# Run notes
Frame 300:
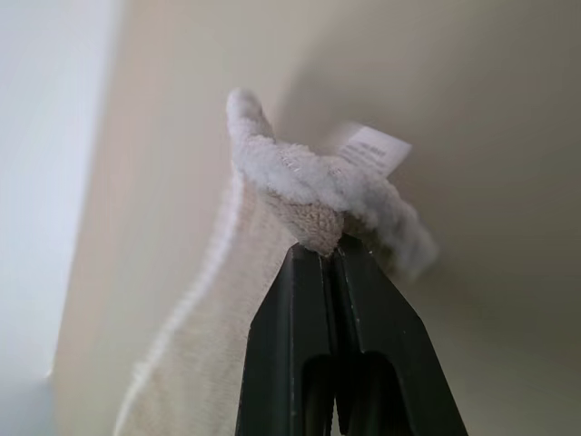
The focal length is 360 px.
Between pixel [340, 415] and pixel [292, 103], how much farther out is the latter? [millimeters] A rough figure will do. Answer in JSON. {"answer_mm": 98}
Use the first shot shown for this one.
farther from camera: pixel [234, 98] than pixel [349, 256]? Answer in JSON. {"answer": true}
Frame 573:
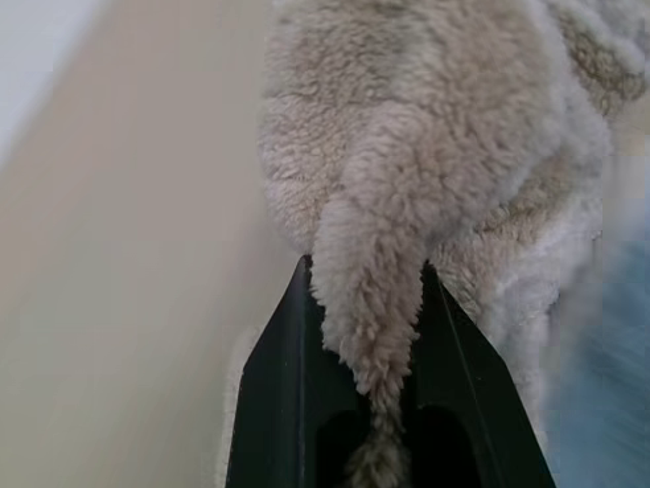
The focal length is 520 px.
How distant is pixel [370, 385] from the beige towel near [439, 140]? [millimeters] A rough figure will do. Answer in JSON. {"answer_mm": 31}
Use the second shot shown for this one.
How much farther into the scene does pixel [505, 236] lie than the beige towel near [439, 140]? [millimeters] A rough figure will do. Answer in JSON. {"answer_mm": 26}
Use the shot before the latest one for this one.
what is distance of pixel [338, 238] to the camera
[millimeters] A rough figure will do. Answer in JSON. {"answer_mm": 73}
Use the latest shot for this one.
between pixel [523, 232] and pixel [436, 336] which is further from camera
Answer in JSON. {"answer": "pixel [523, 232]"}
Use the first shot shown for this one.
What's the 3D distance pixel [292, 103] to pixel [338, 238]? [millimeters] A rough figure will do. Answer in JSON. {"answer_mm": 106}
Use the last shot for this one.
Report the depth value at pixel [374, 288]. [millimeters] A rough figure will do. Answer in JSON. {"answer_mm": 64}
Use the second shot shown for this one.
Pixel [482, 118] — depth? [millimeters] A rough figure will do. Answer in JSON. {"answer_mm": 65}
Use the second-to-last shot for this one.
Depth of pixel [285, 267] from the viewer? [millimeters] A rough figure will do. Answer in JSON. {"answer_mm": 72}
